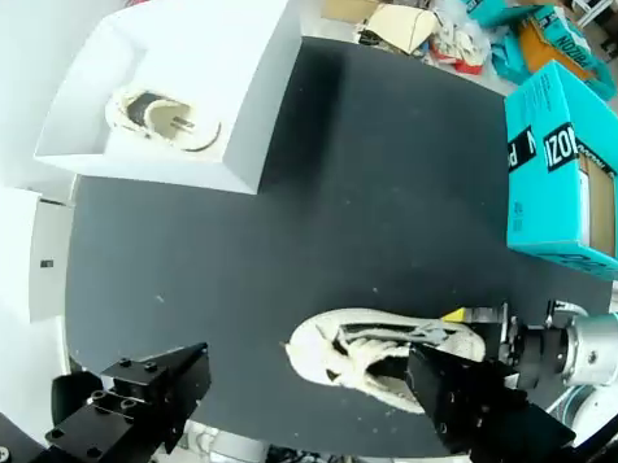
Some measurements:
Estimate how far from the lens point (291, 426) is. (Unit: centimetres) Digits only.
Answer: 34.3
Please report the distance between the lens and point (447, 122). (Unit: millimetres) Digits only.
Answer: 376
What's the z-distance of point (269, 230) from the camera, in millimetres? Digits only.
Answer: 372
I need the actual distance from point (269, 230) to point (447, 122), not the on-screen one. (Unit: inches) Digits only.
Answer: 12.8
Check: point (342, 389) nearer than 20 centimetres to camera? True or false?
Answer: False.
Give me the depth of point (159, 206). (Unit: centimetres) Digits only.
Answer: 38.2
